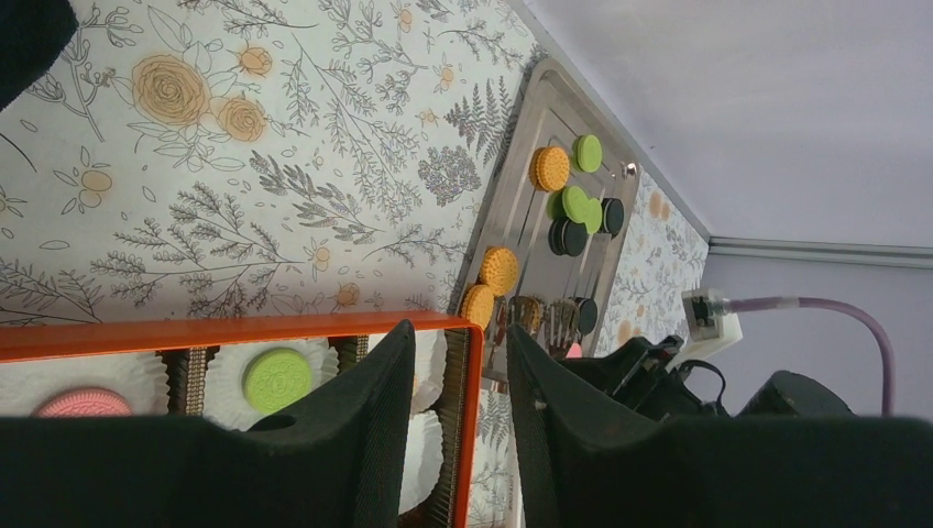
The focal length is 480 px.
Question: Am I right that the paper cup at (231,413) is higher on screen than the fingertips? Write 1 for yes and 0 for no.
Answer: 0

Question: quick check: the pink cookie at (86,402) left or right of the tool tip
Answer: left

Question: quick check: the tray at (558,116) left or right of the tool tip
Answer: right

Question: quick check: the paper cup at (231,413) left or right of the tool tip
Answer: left

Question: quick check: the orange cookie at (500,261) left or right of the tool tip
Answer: right

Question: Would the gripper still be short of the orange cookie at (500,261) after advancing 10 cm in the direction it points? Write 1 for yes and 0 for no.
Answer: 1

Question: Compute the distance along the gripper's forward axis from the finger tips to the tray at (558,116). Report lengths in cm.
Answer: 38.2

